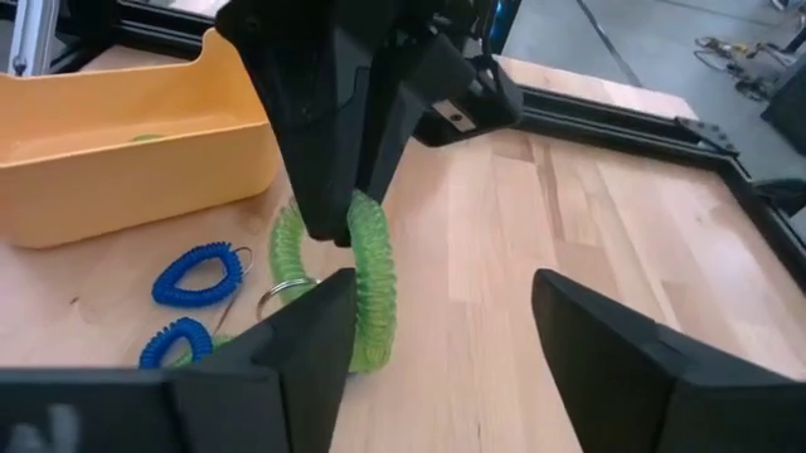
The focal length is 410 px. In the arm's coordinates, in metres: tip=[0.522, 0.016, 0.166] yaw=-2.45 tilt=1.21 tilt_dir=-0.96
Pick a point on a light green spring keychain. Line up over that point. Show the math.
Light green spring keychain: at (367, 292)
Spot straight below the gripper: below the picture
Gap right in the picture ≈ -0.019 m
Gap up in the picture ≈ 0.000 m
Picture right, in the arm's axes = (cos(yaw), sin(yaw)) = (cos(-2.45), sin(-2.45)) = (-0.770, -0.638)
Picture up, in the arm's axes = (-sin(yaw), cos(yaw)) = (0.638, -0.770)
Move = gap right × picture right + gap up × picture up = -0.019 × (-0.770, -0.638) + 0.000 × (0.638, -0.770) = (0.015, 0.012) m
Goal = tip + move = (0.522, 0.016) + (0.015, 0.012) = (0.537, 0.028) m
Distance to move = √(0.015² + 0.012²) = 0.019 m
Lined up already (within 0.02 m)? 0.019 < 0.02, so yes
